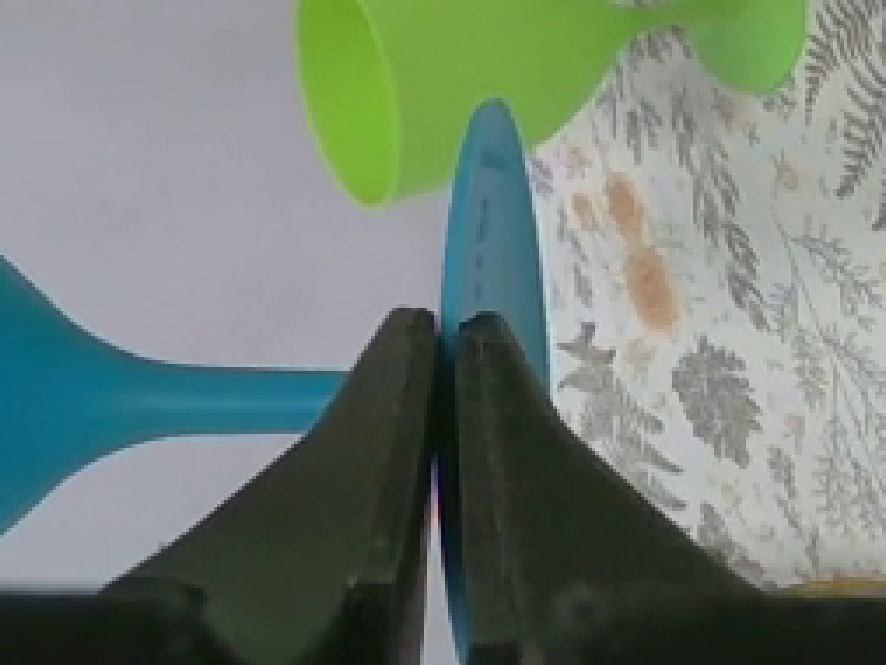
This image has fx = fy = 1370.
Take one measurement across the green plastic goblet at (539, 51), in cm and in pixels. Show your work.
Real size ≈ 18.4 cm
Endpoints: (303, 94), (803, 5)
Size in pixels = √((803 − 303)² + (94 − 5)²) = 508 px
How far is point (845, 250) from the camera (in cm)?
50.3
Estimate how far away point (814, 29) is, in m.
0.490
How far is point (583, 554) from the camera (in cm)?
8.1
